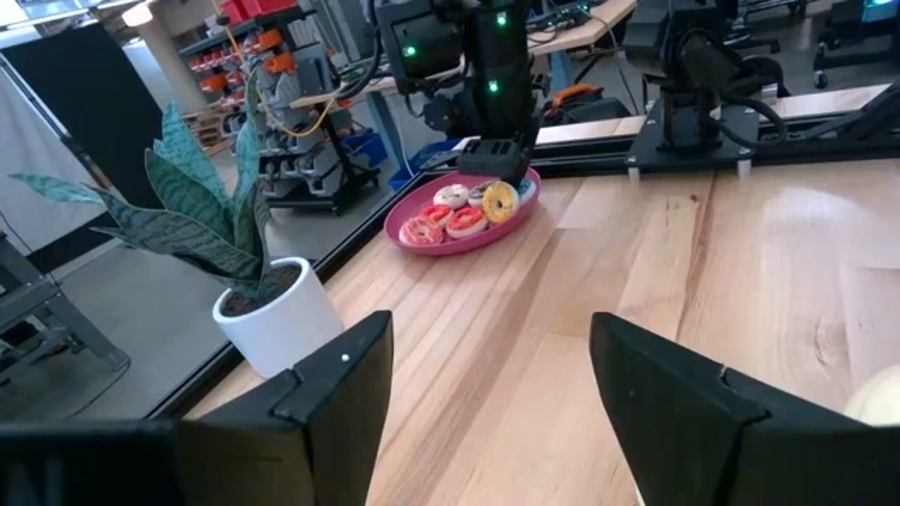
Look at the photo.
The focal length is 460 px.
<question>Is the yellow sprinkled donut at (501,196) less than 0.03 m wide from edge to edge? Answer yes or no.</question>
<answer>no</answer>
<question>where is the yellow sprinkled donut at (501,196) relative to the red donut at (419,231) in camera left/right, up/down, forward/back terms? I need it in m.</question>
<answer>0.090 m to the right, 0.037 m up, 0.024 m back</answer>
